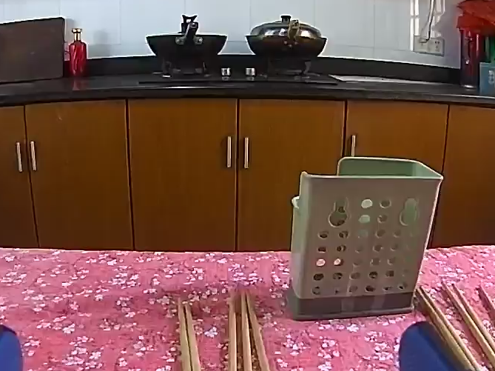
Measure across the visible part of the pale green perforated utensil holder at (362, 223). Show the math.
Actual size ≈ 15.0 cm
Opposite edges: (360, 315), (368, 158)
Size in pixels = sqrt((368 - 360)^2 + (315 - 158)^2) = 157 px
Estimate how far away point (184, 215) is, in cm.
159.0
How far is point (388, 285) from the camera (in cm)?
40.1
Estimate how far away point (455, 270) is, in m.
0.490
